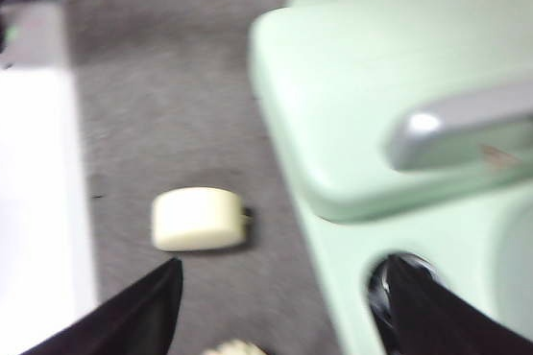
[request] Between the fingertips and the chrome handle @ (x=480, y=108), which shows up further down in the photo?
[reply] The fingertips.
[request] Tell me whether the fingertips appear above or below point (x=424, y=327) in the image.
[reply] Above.
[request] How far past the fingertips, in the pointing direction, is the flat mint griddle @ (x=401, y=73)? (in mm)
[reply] 196 millimeters.
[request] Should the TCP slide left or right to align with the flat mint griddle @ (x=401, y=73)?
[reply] Right.
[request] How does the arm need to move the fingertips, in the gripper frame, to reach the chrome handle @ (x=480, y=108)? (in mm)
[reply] 107 millimeters to the right, 16 millimeters up and 130 millimeters forward.
